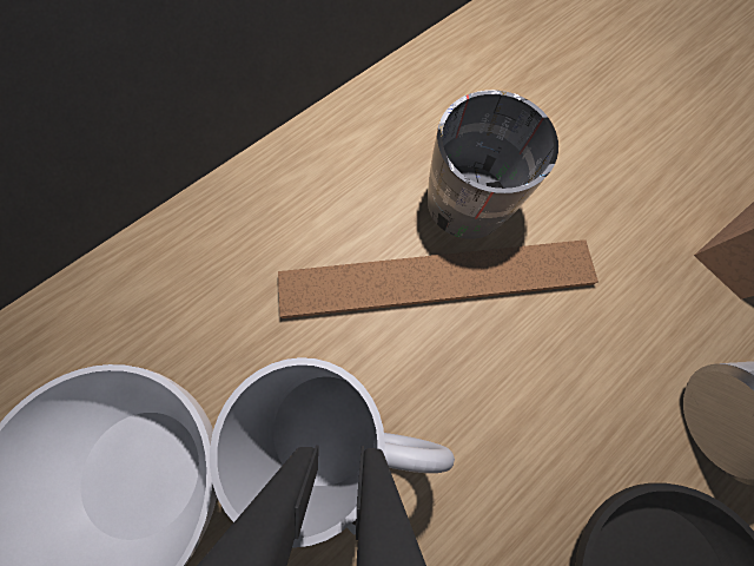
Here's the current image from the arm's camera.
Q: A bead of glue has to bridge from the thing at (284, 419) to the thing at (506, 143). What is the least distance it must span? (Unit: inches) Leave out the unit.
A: 4.9
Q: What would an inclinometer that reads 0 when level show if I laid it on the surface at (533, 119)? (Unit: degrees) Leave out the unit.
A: 89
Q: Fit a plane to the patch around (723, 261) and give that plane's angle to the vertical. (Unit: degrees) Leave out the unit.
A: 0
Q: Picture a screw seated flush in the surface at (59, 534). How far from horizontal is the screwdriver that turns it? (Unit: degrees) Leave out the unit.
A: 40
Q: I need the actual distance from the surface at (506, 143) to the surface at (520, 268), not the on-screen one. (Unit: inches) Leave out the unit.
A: 3.5
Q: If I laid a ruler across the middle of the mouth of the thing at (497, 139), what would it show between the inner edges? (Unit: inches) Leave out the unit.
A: 2.6
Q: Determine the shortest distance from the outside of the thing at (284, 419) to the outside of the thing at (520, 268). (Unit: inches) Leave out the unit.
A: 1.6
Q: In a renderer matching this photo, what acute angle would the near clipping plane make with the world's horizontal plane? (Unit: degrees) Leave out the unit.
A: 17
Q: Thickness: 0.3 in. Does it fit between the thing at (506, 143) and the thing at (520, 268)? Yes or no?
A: yes
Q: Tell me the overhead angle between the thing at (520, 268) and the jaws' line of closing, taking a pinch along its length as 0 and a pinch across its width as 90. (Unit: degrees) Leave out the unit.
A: 8
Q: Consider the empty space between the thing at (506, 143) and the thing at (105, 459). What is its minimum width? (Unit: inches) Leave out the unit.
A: 7.5
